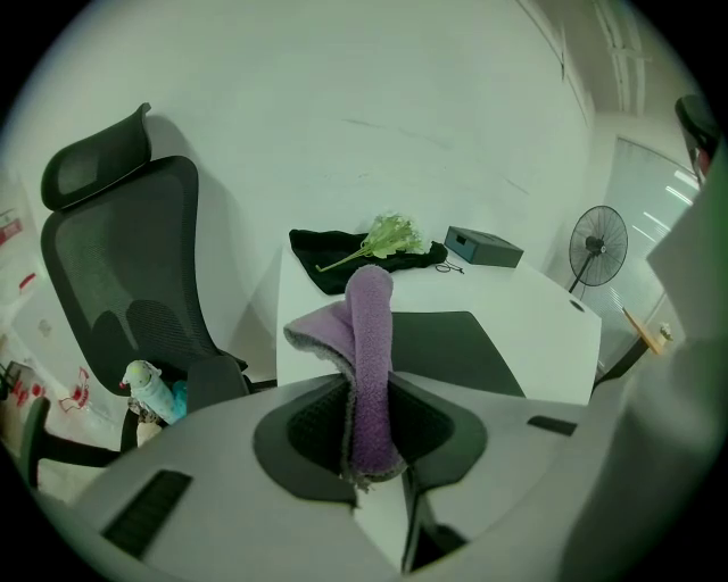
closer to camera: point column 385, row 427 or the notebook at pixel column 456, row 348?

point column 385, row 427

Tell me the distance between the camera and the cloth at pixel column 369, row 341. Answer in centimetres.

9.9

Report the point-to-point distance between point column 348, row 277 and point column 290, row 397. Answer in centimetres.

23.3

